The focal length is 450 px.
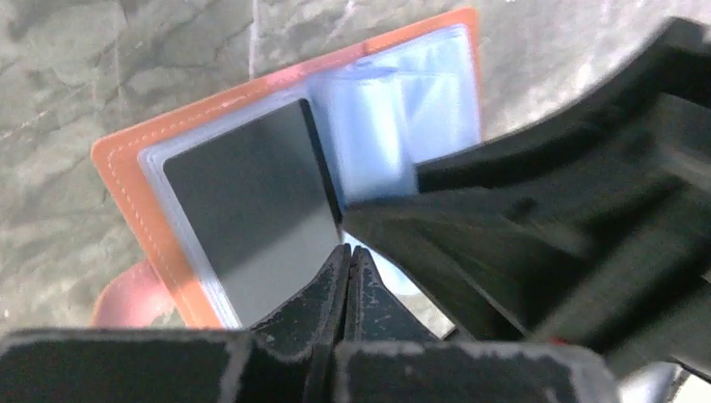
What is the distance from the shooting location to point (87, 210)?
0.14m

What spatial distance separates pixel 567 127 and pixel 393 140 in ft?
0.19

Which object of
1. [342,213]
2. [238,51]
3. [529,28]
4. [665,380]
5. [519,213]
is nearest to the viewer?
[519,213]

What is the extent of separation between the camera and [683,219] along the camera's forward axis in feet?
0.28

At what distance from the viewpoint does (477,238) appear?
136mm

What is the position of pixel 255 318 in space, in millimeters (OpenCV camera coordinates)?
(-39, 46, 179)

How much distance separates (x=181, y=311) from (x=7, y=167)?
0.07m

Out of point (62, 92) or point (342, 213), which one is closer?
point (62, 92)

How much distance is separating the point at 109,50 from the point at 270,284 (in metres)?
0.10

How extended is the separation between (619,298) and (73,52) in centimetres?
15.6

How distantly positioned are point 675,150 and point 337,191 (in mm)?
122

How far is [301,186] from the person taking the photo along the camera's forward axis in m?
0.17

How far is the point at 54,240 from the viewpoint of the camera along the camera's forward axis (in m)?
0.14

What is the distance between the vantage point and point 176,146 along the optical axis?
14.4 centimetres

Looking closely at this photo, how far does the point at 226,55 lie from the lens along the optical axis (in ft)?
0.49

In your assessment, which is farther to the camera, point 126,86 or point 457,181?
point 457,181

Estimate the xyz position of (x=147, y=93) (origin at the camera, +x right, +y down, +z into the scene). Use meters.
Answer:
(-0.063, -0.033, 0.138)

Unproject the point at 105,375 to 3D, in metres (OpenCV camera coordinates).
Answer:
(-0.018, 0.013, 0.033)

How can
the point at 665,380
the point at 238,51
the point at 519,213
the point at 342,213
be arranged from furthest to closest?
1. the point at 665,380
2. the point at 342,213
3. the point at 238,51
4. the point at 519,213

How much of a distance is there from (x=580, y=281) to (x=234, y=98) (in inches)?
4.72

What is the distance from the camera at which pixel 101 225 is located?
5.56 inches

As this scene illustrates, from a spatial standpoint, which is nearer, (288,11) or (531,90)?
(288,11)

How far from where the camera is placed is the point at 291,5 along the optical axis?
0.510 ft
